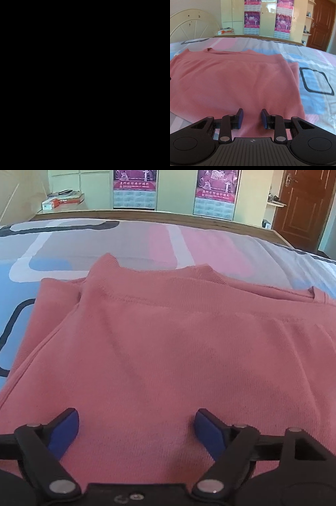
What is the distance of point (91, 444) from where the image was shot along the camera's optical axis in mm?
130

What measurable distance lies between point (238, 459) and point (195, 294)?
0.202 metres

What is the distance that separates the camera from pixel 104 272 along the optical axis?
254 mm

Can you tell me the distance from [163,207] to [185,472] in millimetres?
2355

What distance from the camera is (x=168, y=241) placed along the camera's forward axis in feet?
1.245

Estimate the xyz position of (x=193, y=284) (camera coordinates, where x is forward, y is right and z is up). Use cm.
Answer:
(26.7, 2.9, 5.8)

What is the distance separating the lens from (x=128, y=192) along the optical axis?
6.483 ft

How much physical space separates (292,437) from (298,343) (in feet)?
0.481

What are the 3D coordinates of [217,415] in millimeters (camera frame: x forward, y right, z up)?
(153, 32, -49)

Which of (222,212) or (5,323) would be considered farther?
(222,212)

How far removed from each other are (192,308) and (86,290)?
0.103 m

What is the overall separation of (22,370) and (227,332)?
0.545ft

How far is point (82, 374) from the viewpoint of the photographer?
16.5 cm

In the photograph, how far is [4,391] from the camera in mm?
141

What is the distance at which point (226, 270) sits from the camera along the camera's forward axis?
0.332m

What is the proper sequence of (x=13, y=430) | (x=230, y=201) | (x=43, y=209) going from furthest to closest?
(x=230, y=201) → (x=43, y=209) → (x=13, y=430)

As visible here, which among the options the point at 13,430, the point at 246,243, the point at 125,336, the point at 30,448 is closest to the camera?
the point at 30,448

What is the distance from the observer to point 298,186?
2283 millimetres

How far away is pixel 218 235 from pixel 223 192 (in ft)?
6.671

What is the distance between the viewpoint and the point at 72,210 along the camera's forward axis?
1.804 meters

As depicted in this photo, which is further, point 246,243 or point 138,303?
point 246,243

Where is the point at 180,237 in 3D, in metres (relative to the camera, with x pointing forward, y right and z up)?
(0.400, 0.024, 0.170)

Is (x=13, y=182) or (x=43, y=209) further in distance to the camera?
(x=43, y=209)
